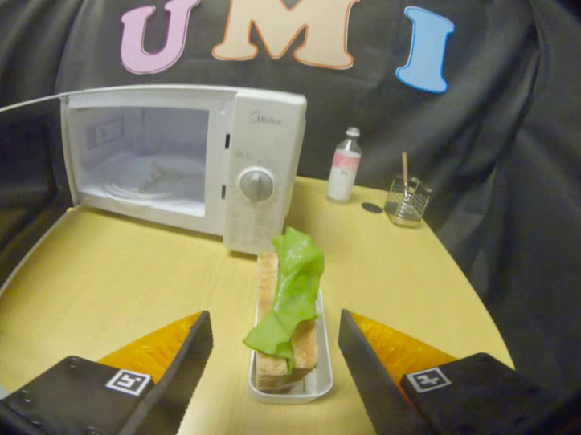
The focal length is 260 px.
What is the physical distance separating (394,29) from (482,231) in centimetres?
81.5

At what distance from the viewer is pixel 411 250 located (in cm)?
48.8

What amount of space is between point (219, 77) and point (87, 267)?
0.610 meters

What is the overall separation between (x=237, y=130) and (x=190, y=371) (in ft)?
0.900

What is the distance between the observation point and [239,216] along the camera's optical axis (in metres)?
0.343

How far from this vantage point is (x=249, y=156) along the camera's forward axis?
298 mm

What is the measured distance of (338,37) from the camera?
1.701 ft

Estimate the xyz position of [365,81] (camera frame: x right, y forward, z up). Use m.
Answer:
(0.208, 0.585, 0.413)

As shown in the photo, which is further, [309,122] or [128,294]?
[309,122]

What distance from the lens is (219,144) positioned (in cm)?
32.2

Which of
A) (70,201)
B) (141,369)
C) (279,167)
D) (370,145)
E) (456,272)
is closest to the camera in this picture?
(141,369)

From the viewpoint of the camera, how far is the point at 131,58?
527 millimetres

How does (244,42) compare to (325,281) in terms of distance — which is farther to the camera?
(244,42)

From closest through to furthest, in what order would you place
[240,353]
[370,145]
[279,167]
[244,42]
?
1. [240,353]
2. [279,167]
3. [244,42]
4. [370,145]

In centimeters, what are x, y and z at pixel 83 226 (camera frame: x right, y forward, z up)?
(-37.3, 35.8, -2.2)

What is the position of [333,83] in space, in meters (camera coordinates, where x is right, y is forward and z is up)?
(0.121, 0.594, 0.401)

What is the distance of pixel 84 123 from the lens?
32.0 centimetres

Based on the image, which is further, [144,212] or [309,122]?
[309,122]

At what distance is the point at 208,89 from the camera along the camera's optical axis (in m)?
0.275

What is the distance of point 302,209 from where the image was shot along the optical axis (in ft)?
1.869

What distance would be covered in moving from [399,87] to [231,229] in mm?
625

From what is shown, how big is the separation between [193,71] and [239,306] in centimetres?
67.6

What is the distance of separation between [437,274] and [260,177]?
1.249 feet
